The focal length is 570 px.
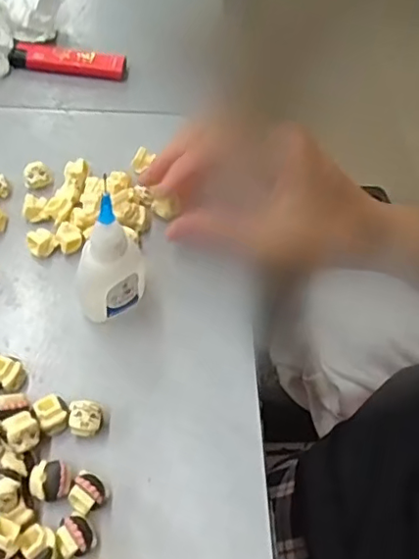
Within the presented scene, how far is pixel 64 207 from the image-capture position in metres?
0.321

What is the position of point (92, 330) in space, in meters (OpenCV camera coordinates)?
(-0.061, 0.027, 0.299)

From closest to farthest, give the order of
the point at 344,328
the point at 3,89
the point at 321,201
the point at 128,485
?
1. the point at 128,485
2. the point at 321,201
3. the point at 3,89
4. the point at 344,328

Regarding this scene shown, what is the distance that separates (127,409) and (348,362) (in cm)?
56.7

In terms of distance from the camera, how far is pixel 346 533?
392mm

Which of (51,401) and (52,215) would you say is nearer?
(51,401)

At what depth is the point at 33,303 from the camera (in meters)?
0.304

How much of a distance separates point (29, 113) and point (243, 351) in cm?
21.5

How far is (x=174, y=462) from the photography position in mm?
270

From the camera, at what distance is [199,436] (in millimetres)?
277

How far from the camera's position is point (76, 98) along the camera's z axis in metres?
0.383

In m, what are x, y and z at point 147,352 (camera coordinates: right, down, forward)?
(-0.032, 0.037, 0.295)

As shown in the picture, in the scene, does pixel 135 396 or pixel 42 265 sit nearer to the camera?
pixel 135 396

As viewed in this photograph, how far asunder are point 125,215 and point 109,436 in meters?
0.118

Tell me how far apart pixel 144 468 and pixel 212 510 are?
36mm

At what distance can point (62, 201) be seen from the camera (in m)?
0.323

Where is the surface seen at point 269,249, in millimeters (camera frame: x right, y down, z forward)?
(33, -17, 315)

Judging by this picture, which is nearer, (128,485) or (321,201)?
(128,485)

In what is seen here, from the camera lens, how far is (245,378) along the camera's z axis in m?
0.292

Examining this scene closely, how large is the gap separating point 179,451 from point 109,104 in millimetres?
234

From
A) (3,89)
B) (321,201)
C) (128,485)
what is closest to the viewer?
(128,485)

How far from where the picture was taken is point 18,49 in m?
0.384

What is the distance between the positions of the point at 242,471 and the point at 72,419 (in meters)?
0.082
